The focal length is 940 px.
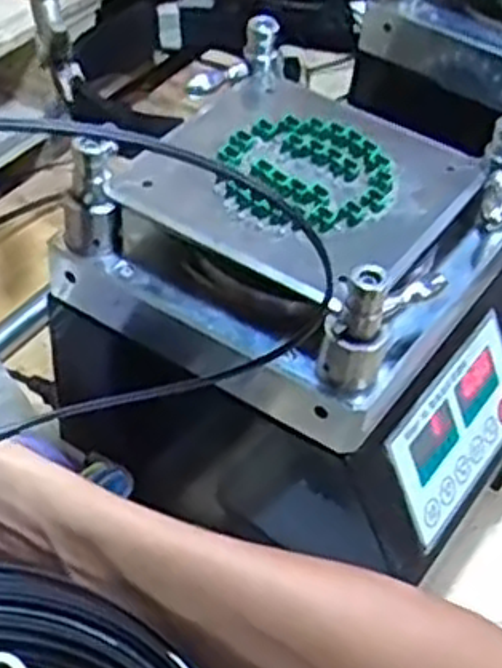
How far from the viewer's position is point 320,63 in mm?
1176

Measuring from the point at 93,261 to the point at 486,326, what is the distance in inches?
10.27

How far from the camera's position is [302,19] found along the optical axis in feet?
3.881

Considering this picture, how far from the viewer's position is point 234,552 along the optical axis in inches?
15.65

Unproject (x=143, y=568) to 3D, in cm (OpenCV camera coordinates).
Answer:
(-4.7, 10.1, 39.7)

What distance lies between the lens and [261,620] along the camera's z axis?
0.388m

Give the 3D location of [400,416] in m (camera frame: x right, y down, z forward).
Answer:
(0.087, 0.050, 0.555)

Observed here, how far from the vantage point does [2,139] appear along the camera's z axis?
107.8 cm

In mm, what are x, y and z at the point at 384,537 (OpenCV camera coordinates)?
(79, 121, 550)

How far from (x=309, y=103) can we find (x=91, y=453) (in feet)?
0.902

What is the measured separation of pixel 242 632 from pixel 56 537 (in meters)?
0.092

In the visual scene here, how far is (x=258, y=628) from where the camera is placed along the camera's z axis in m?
0.388

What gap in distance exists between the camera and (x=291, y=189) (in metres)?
0.549

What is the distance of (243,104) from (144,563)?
367 millimetres

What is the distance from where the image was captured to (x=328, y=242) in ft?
1.782

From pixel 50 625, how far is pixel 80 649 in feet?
0.053

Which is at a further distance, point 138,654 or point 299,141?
point 299,141

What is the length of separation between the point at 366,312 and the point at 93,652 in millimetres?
224

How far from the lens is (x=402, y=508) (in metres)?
0.567
